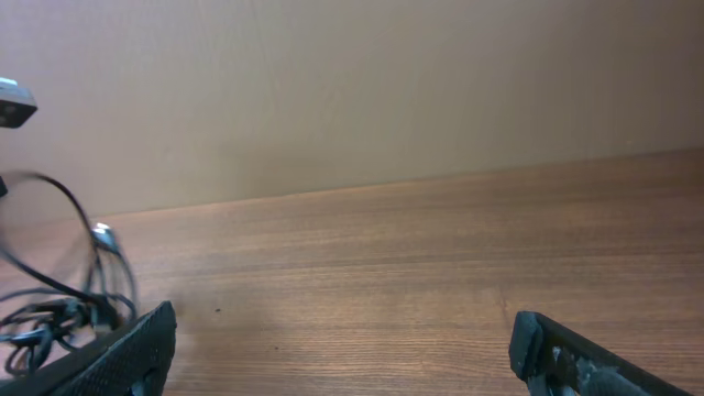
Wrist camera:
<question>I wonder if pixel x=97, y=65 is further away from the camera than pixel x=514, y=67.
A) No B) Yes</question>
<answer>B</answer>
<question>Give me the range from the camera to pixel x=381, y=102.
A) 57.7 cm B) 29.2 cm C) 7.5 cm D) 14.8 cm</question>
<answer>A</answer>
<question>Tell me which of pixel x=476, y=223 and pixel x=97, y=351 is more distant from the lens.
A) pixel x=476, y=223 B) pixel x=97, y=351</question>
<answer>A</answer>
